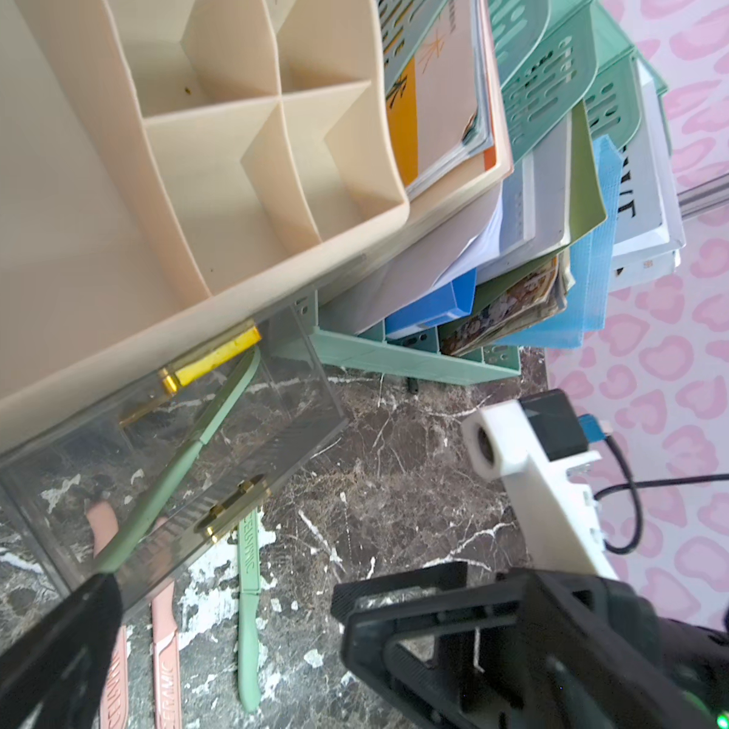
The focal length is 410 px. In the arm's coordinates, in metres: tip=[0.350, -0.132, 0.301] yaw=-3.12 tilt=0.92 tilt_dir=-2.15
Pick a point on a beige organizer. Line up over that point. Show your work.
Beige organizer: pixel (45, 186)
Spot straight below the gripper: (100, 512)
Offset right in the image ≈ -0.065 m
Offset up in the image ≈ 0.107 m
Image right, in the arm's axes = (cos(yaw), sin(yaw)) = (cos(-3.12), sin(-3.12)) = (-1.000, -0.022)
Image up, in the arm's axes = (-sin(yaw), cos(yaw)) = (0.022, -1.000)
Move = offset right * image right + offset up * image up = -0.065 * (-1.000, -0.022) + 0.107 * (0.022, -1.000) = (0.067, -0.106) m
New position = tip + move = (0.350, -0.132) + (0.067, -0.106) = (0.417, -0.238) m
Length of the move = sqrt(0.067^2 + (-0.106)^2) = 0.125 m
Lined up already (within 0.02 m)? 0.125 >= 0.02, so no
